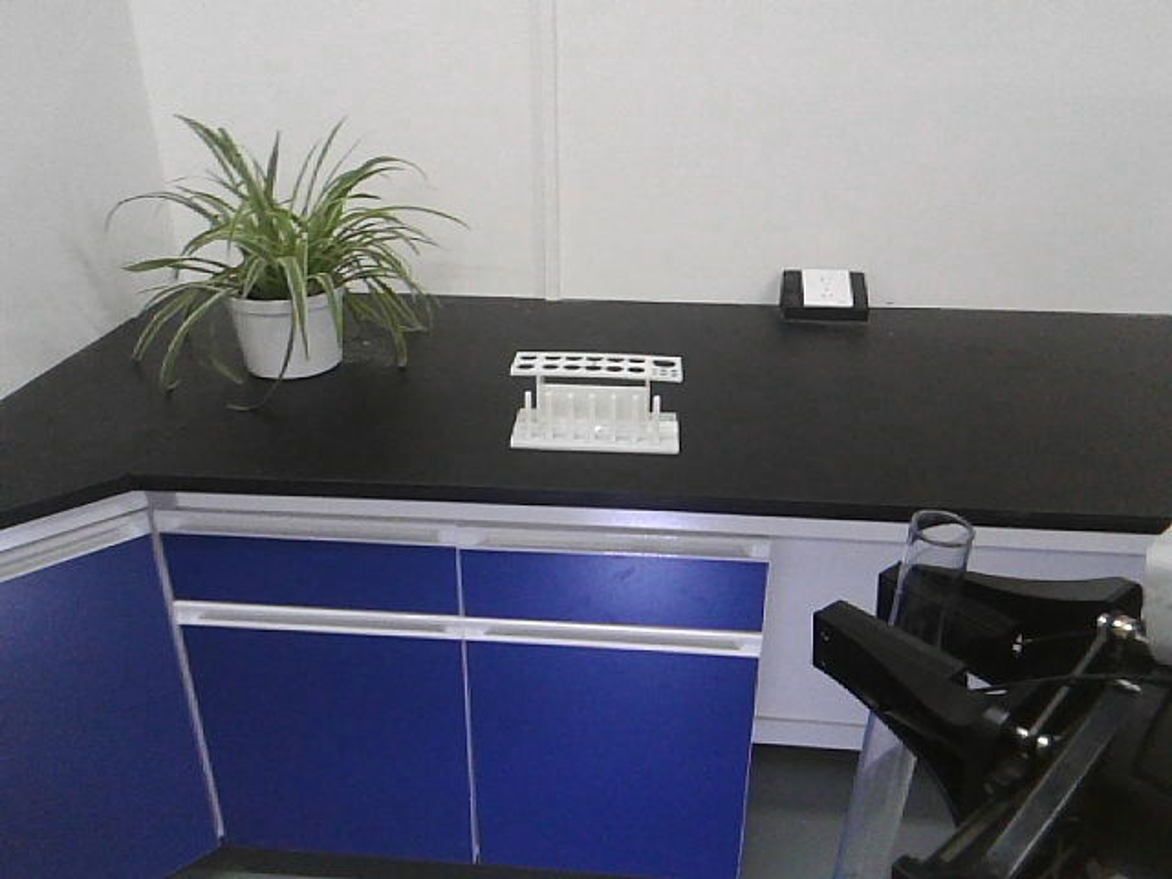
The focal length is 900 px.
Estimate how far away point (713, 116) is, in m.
1.579
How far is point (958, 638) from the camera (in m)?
0.280
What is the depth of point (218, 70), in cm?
162.2
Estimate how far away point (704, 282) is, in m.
1.701
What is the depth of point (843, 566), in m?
1.506
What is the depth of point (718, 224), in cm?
164.1
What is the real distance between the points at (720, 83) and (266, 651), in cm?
117.3
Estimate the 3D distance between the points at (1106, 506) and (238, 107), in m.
1.546
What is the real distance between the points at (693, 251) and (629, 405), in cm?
58.7
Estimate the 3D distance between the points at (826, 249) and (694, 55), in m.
0.417
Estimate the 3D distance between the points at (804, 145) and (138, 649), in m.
1.325
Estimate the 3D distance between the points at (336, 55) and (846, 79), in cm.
89.6
